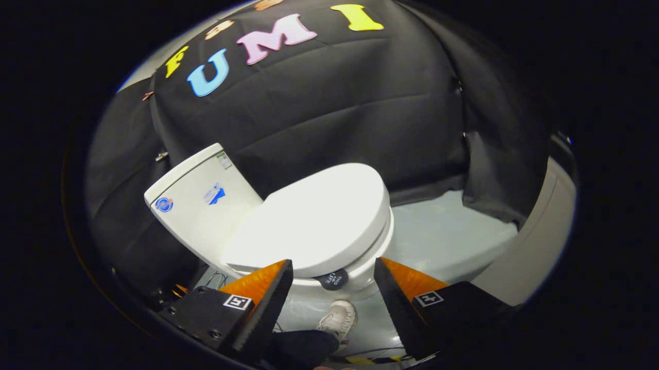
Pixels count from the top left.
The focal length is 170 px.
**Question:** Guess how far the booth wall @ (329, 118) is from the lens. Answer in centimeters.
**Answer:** 64.1 cm from the camera.

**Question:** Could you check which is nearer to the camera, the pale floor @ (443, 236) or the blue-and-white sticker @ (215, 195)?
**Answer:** The blue-and-white sticker is nearer.

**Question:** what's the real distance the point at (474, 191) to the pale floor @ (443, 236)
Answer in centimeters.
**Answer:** Somewhere around 28.3 cm.

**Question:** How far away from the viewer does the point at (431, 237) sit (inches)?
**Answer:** Roughly 22.5 in.

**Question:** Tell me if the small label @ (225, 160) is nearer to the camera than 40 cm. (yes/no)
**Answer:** no

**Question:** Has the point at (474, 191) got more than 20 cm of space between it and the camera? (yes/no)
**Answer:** yes

